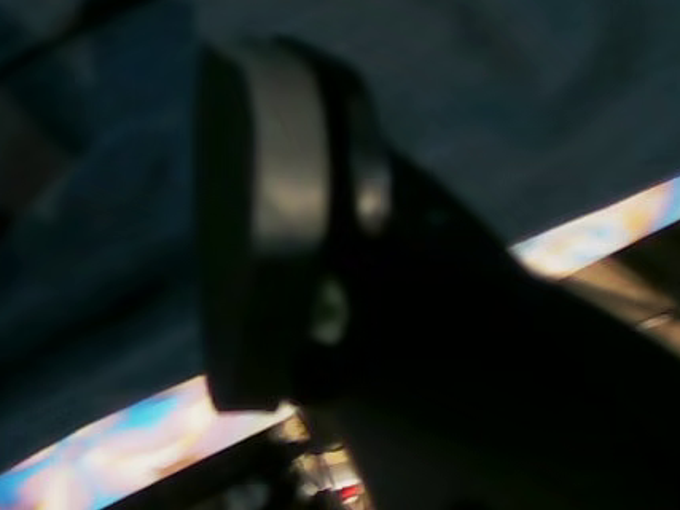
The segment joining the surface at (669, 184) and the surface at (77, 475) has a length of 161 mm.
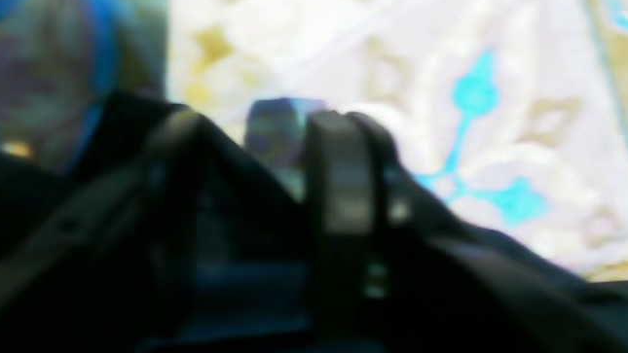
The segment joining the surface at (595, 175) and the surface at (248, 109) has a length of 84 mm.
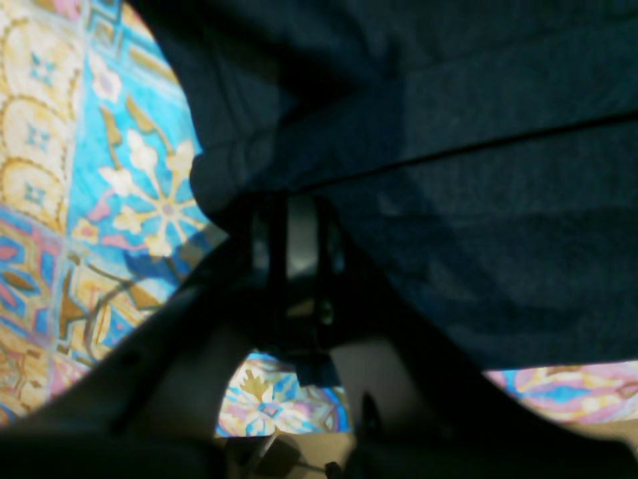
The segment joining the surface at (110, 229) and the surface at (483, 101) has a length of 156 mm.
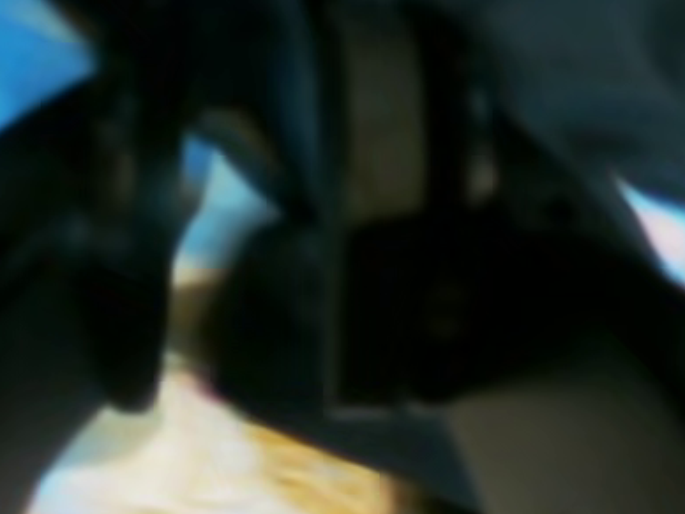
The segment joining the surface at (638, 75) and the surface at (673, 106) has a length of 10 mm.
